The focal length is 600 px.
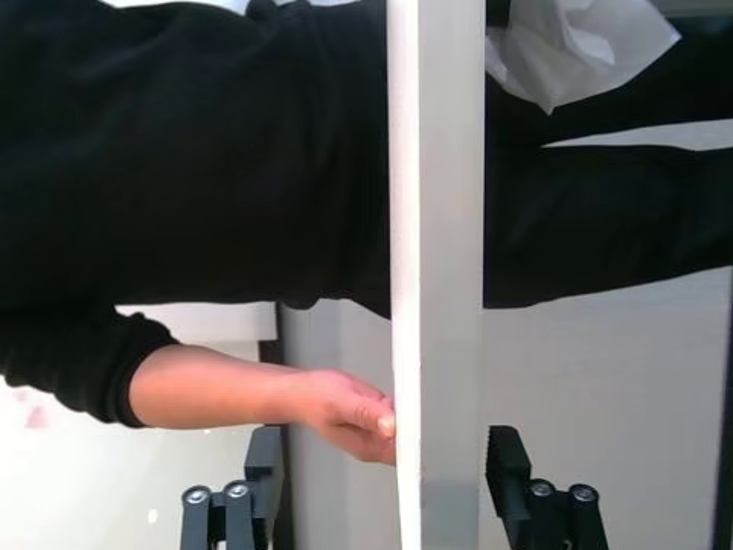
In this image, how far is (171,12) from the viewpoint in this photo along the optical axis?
2.057 ft

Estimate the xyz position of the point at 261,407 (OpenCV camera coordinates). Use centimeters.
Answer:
(-9.3, 11.7, 52.0)

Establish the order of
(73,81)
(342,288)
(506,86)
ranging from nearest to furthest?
(506,86), (73,81), (342,288)

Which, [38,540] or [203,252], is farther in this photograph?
[38,540]

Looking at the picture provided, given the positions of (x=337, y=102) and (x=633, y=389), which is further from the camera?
(x=633, y=389)

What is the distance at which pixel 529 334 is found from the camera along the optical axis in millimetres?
1291

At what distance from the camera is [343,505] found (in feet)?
4.393

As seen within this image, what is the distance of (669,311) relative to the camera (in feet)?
4.247

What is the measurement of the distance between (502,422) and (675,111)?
786 mm

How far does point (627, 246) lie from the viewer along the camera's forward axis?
71.0cm

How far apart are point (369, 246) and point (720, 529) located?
1.222 m

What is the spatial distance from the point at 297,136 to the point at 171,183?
0.452ft

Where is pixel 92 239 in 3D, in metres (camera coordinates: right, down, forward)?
(-0.275, -0.035, 0.590)

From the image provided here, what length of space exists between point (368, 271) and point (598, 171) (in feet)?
0.956

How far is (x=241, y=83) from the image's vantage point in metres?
0.607

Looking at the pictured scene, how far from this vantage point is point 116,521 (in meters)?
1.335

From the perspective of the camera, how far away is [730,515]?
53.19 inches

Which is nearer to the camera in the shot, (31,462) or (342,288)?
(342,288)

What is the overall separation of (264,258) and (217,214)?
2.93 inches

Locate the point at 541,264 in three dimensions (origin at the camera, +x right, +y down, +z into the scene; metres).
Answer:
(0.207, -0.012, 0.714)

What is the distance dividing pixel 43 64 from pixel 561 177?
1.823 feet

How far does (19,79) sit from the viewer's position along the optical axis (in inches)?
21.70

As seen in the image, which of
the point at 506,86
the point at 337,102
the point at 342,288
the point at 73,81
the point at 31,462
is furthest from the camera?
the point at 31,462
